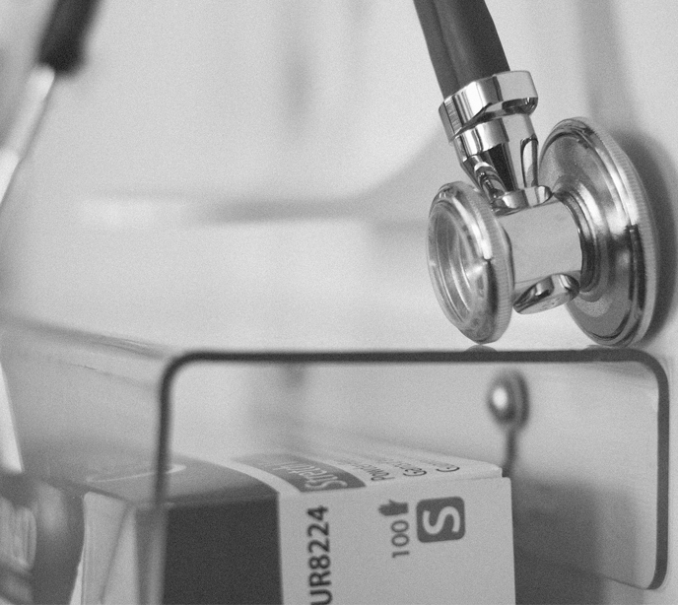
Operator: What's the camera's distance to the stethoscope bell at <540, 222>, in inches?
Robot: 10.1
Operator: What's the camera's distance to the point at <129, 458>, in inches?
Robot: 9.6
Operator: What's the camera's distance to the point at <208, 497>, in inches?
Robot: 9.2
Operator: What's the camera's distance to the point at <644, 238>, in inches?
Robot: 10.0
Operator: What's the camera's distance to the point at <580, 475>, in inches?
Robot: 10.3
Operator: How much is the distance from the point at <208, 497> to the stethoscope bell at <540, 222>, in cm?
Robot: 8.4
